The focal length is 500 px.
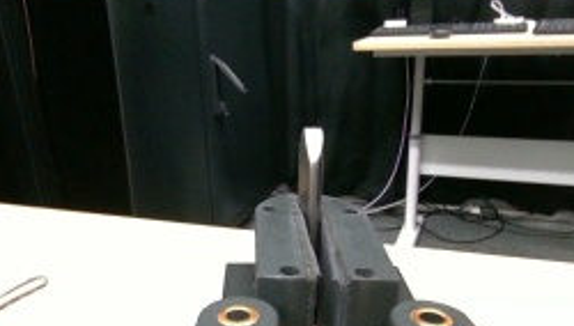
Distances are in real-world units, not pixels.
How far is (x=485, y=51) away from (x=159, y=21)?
917mm

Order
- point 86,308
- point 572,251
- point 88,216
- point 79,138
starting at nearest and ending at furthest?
point 86,308 < point 88,216 < point 79,138 < point 572,251

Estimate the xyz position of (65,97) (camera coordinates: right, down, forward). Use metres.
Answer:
(-0.654, -0.192, 1.459)

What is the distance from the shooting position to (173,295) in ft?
1.38

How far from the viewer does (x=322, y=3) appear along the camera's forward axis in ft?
6.49

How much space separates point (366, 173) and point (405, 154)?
19.1 cm

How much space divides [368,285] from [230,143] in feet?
5.51

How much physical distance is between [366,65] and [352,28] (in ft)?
0.48

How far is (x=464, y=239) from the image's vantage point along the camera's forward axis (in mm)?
1773

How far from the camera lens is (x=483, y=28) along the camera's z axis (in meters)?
1.45

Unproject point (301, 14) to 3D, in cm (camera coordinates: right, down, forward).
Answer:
(5.6, -58.1, 202.7)

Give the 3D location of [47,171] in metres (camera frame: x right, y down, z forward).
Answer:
(-0.744, 0.025, 1.512)

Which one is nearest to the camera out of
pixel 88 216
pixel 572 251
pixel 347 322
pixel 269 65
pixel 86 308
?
pixel 347 322

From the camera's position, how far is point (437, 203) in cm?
205.1

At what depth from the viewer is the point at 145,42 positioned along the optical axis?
4.943ft

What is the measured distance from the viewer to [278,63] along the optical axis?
2.10 meters

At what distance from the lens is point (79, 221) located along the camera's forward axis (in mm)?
584

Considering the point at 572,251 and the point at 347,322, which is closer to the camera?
the point at 347,322

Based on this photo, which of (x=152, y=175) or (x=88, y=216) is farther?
(x=152, y=175)

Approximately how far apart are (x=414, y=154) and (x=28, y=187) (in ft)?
4.10

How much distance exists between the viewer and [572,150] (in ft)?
5.23

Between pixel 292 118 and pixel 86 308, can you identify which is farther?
pixel 292 118

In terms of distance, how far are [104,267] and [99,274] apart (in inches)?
0.52
